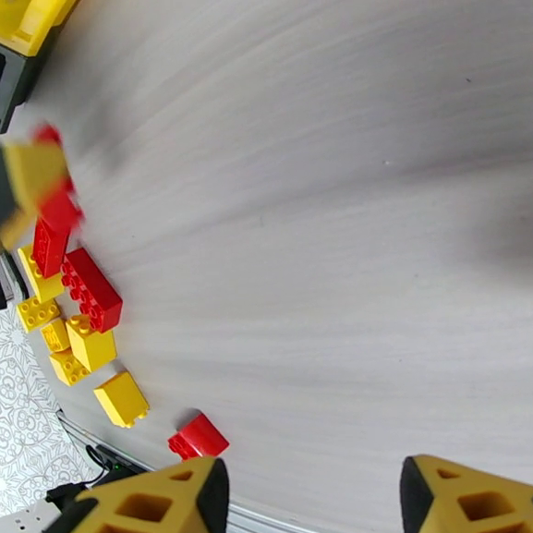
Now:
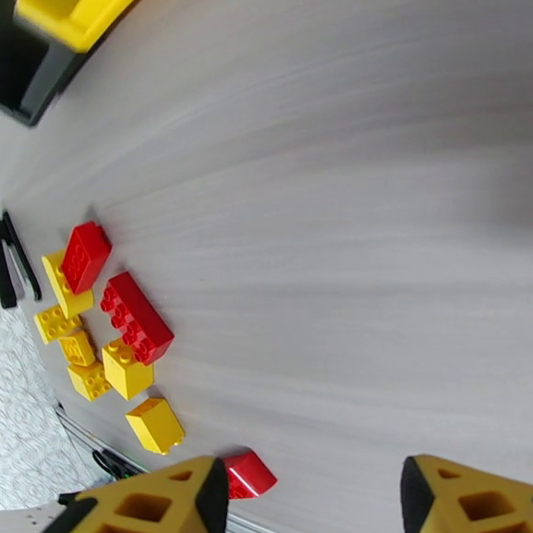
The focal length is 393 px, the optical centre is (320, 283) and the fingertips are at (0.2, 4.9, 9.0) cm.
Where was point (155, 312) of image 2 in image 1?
[105, 279]
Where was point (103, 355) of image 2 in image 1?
[68, 330]
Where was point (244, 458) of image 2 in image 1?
[195, 422]
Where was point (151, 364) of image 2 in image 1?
[107, 332]
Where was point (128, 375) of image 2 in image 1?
[88, 345]
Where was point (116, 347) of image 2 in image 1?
[77, 320]
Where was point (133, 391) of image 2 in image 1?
[96, 363]
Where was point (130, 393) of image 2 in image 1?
[93, 365]
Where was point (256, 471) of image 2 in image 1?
[206, 435]
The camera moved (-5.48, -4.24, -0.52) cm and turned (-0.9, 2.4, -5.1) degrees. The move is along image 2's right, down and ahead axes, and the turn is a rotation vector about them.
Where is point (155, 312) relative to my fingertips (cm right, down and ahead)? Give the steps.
Same point in image 1: (105, 279)
Lens distortion: too large to triangulate
Depth by eye ≈ 26.2 cm
Right of the camera ≈ -11.9 cm
Down from the camera ≈ 2.0 cm
From the fingertips = (right, down, depth) - fingertips = (-11.9, 2.0, 26.2) - (0.2, 4.9, 9.0) = (-12.1, -2.9, 17.2) cm
Between the fingers? no
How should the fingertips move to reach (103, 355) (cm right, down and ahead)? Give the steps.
Same point in image 1: (68, 330)
Lens distortion: too large to triangulate
Depth by eye ≈ 27.3 cm
Right of the camera ≈ -17.4 cm
Down from the camera ≈ 5.7 cm
From the fingertips = (right, down, depth) - fingertips = (-17.4, 5.7, 27.3) - (0.2, 4.9, 9.0) = (-17.6, 0.8, 18.3) cm
Between the fingers? no
